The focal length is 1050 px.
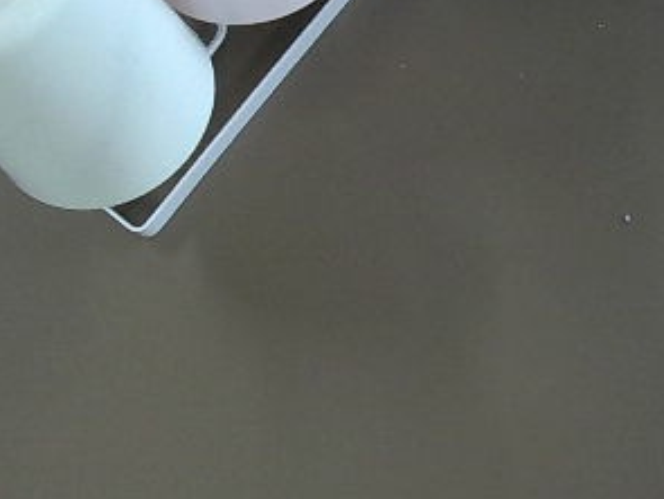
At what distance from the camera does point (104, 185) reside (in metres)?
0.323

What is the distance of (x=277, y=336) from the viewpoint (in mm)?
408

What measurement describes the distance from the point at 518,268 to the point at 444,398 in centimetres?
5.7

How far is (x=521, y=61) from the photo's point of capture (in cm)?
41.1

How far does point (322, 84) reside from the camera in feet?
1.379

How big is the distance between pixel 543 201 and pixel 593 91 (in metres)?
0.048

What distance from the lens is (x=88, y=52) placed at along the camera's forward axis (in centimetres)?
28.0

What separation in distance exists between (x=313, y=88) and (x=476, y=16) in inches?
2.80

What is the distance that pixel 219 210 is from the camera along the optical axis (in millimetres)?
419

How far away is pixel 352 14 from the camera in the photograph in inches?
16.65

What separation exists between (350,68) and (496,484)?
0.565 feet

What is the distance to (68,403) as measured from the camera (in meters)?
0.416

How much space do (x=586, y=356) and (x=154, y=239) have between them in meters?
0.175

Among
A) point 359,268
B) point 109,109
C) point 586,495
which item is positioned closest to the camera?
point 109,109

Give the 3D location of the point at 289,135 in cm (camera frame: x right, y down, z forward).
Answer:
(-1.7, -4.5, 41.9)

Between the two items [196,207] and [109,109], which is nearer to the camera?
[109,109]

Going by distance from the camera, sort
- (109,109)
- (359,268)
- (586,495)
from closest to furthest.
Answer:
1. (109,109)
2. (586,495)
3. (359,268)

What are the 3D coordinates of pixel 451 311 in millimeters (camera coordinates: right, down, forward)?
(46, 24, 400)

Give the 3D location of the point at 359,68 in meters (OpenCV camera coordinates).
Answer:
(0.011, -0.073, 0.419)

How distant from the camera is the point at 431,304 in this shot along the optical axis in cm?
40.2

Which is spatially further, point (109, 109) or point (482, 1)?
point (482, 1)

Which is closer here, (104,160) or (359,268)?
(104,160)

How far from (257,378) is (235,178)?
8.0cm
